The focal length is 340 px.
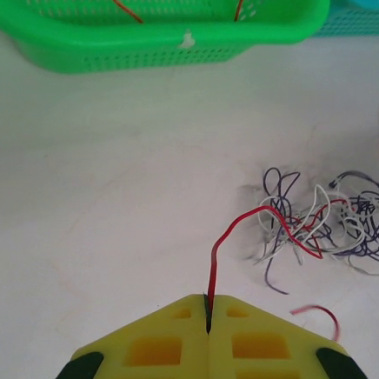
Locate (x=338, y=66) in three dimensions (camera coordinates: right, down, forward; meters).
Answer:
(0.179, -0.148, 0.400)

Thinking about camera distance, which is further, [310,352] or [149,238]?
[149,238]

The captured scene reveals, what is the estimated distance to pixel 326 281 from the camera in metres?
0.33

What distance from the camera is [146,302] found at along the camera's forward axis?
254 millimetres

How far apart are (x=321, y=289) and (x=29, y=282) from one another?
0.25 metres

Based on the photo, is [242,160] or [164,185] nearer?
[164,185]

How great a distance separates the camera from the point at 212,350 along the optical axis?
0.06 meters

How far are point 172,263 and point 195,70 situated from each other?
0.17 meters

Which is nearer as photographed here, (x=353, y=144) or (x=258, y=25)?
(x=258, y=25)

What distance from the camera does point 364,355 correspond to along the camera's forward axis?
1.066 ft

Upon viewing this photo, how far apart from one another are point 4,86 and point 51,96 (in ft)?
0.10

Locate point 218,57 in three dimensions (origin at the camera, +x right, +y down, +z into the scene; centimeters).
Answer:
(2.6, -11.7, 30.1)

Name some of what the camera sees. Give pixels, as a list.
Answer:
- red cable (214, 263)

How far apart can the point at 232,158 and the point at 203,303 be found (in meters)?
0.24

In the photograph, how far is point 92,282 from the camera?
243 millimetres

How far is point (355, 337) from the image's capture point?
32.5 centimetres

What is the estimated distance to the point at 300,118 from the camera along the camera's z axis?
14.04 inches

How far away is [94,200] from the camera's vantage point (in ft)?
0.84
